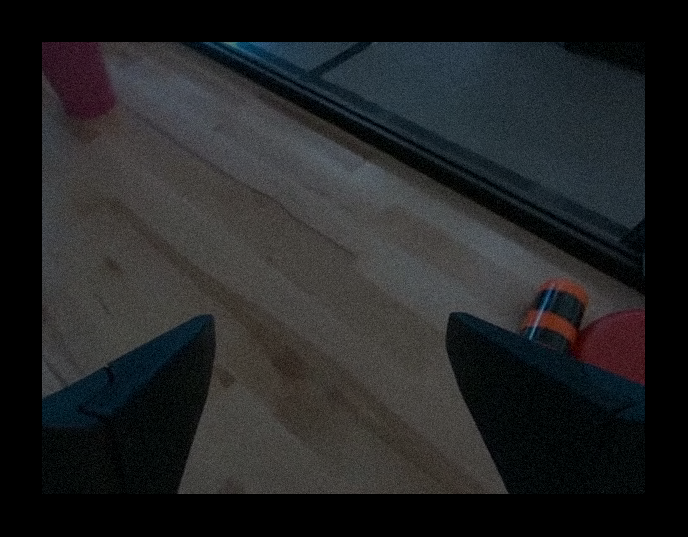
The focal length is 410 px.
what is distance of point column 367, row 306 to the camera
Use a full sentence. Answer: The distance from the camera to point column 367, row 306 comes out to 33.2cm.
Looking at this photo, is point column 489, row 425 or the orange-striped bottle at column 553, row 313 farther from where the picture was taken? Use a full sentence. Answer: Comparing the orange-striped bottle at column 553, row 313 and point column 489, row 425, the more distant object is the orange-striped bottle at column 553, row 313.
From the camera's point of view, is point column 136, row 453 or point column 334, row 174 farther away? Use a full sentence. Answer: Comparing how far point column 334, row 174 and point column 136, row 453 are from the camera, the farther is point column 334, row 174.
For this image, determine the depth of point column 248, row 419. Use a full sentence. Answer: From the lens, point column 248, row 419 is about 27.4cm away.
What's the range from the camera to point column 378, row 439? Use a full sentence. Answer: The camera is separated from point column 378, row 439 by 27.5cm.
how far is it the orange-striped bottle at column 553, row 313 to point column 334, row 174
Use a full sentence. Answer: The vector from the orange-striped bottle at column 553, row 313 to point column 334, row 174 has a length of 23.1cm.
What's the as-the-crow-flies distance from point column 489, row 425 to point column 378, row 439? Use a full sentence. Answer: The segment joining point column 489, row 425 and point column 378, row 439 has a length of 19.9cm.
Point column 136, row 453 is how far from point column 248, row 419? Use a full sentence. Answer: The direct distance between point column 248, row 419 and point column 136, row 453 works out to 22.5cm.
